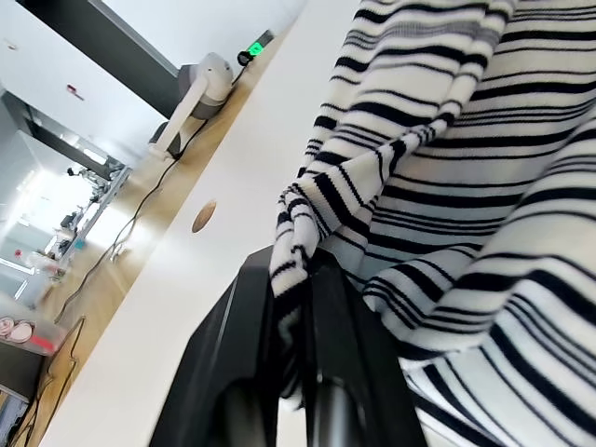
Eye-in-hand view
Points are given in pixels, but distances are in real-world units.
Question: What's the spatial distance between the spot at pixel (x=421, y=373) and the spot at pixel (x=456, y=413)?
Answer: 1.2 cm

Question: I'm trying to tell which is farther from the camera, the spot at pixel (x=40, y=416) or the spot at pixel (x=500, y=392).
Answer: the spot at pixel (x=40, y=416)

Question: Say the depth of the spot at pixel (x=533, y=259).
Answer: 7.2 cm

Question: please estimate depth for the spot at pixel (x=327, y=186)
Answer: 8.2 cm

Question: Taking 20 cm as the threshold, is the spot at pixel (x=456, y=413) beyond it from the camera?
Answer: no

Question: Tell me how far into the scene the spot at pixel (x=421, y=373) sits, measured from the camera.
Answer: 7.2 cm

Question: Report the point-to-point distance between the spot at pixel (x=40, y=416) and the spot at pixel (x=500, y=392).
Answer: 60.2 cm

